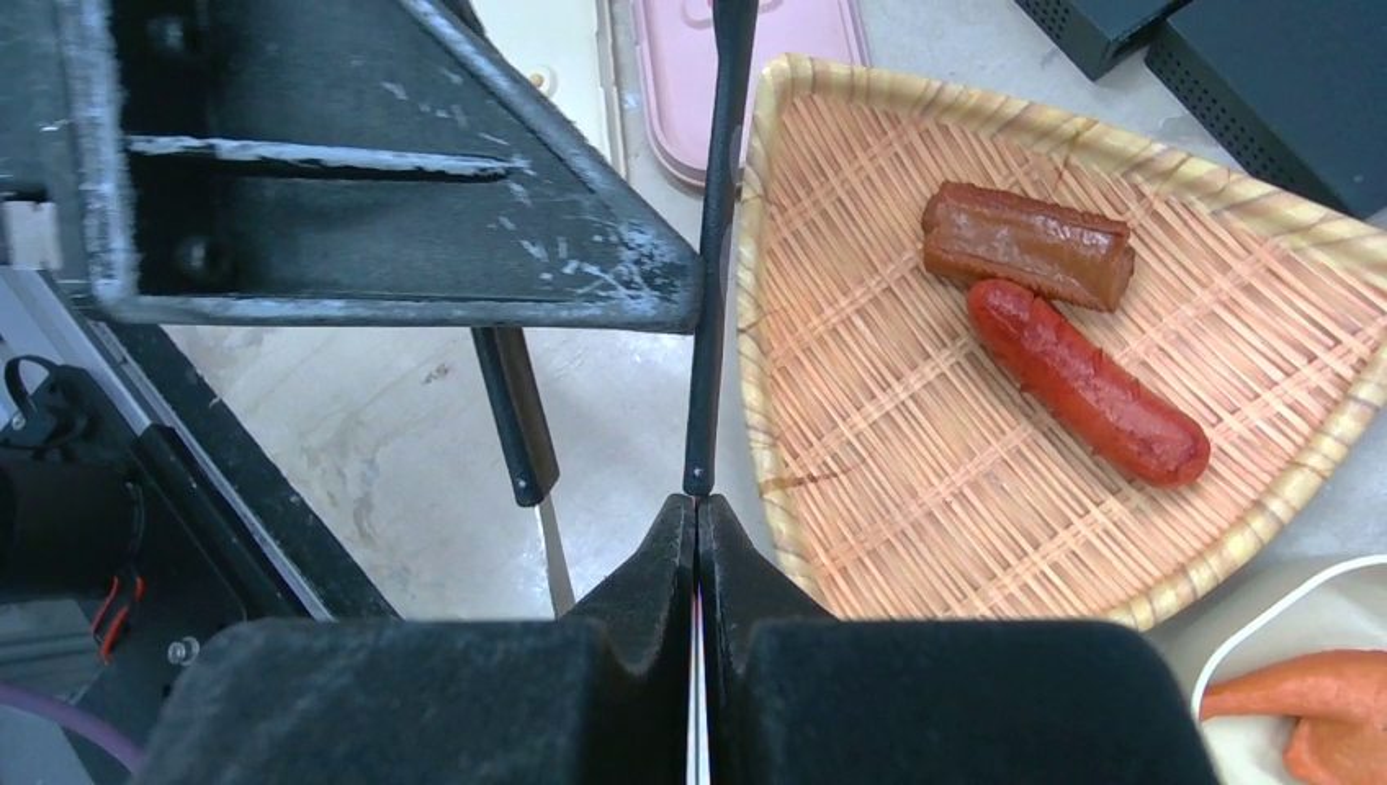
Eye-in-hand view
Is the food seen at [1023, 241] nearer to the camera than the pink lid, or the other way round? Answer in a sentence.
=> Comparing the pink lid with the food seen at [1023, 241], the nearer to the camera is the food.
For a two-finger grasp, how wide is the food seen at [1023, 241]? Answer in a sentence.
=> The width across the food seen at [1023, 241] works out to 0.029 metres.
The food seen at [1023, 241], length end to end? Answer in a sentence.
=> Measured end to end, the food seen at [1023, 241] is approximately 0.072 metres.
